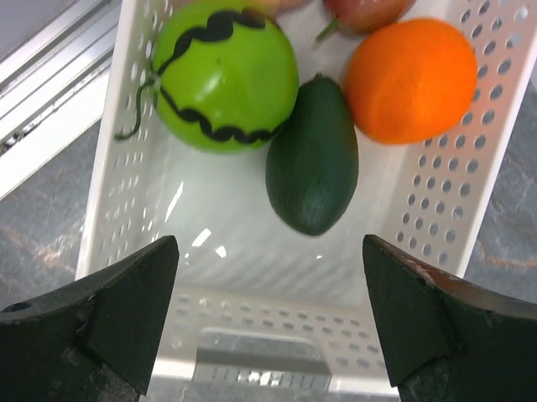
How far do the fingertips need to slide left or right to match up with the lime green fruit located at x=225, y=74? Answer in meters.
left by 0.019 meters
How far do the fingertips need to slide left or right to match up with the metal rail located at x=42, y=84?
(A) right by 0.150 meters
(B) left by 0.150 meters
(B) left by 0.150 meters
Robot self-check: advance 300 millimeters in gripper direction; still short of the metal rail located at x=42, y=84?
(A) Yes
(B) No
(B) No
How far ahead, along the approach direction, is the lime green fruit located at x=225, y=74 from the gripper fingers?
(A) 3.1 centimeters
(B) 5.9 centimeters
(B) 5.9 centimeters
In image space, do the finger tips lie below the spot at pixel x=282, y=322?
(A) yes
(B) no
(B) no
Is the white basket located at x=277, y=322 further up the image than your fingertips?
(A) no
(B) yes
(A) no
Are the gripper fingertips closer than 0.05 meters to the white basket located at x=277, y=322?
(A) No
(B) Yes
(A) No
